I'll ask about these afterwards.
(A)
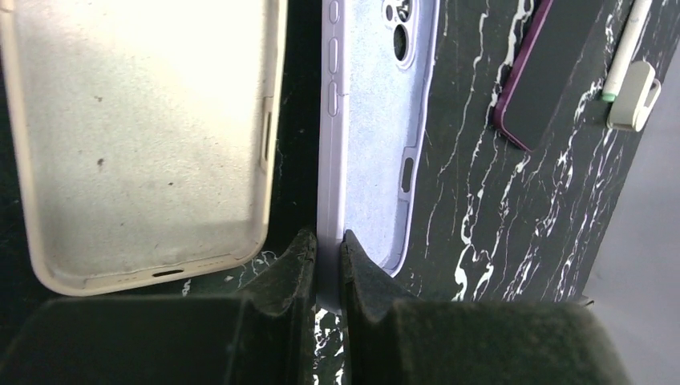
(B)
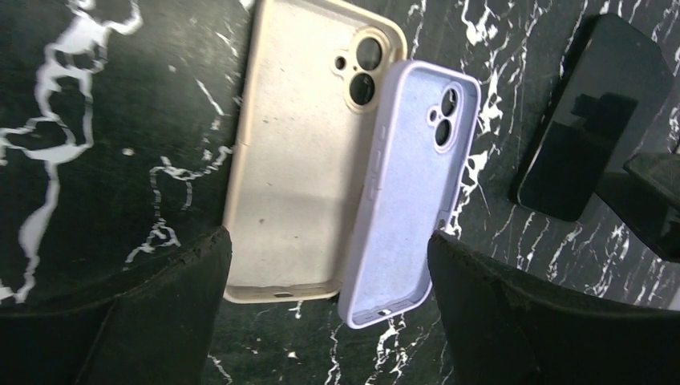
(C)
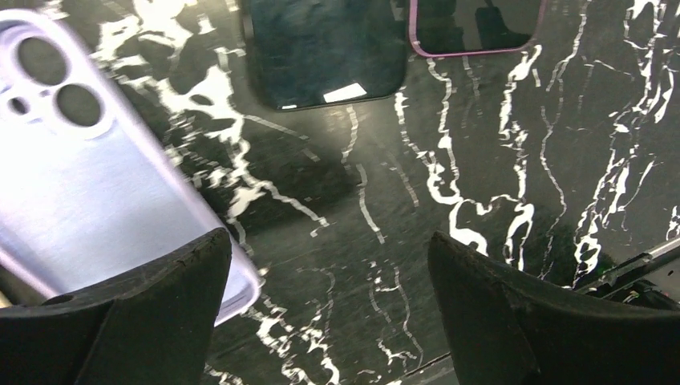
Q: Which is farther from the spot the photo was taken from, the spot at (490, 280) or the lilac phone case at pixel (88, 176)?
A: the lilac phone case at pixel (88, 176)
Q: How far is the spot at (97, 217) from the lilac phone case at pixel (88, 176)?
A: ~0.8 inches
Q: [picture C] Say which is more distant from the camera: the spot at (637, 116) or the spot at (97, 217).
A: the spot at (637, 116)
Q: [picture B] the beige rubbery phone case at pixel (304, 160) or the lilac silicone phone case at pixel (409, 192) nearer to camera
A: the beige rubbery phone case
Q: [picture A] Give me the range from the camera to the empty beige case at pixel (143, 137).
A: ~4.5 inches
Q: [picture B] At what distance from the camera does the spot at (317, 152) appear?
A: ~7.0 inches
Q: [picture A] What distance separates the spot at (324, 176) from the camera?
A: ~5.0 inches
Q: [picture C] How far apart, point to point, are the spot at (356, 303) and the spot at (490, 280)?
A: ~5.5 inches
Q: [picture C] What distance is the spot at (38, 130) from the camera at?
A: ~5.1 inches
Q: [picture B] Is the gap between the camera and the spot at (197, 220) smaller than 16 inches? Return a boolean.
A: true
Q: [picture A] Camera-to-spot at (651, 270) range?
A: ~19.7 inches
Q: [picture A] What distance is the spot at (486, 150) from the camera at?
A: ~9.8 inches
